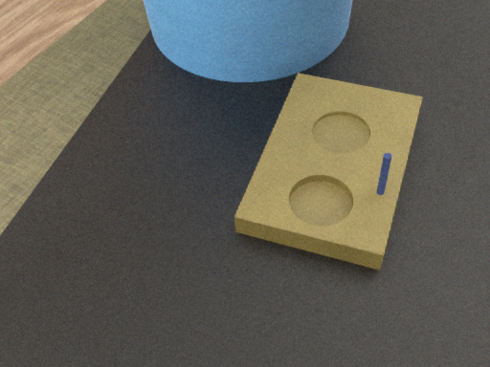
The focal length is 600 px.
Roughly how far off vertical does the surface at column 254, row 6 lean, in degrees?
About 1°
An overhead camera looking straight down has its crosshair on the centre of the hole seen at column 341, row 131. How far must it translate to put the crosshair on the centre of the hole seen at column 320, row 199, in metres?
About 0.06 m
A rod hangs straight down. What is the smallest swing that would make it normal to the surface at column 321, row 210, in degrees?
About 0°
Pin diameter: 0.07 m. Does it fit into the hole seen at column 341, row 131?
No
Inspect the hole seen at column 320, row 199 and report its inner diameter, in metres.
About 0.04 m
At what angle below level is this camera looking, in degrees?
About 51°
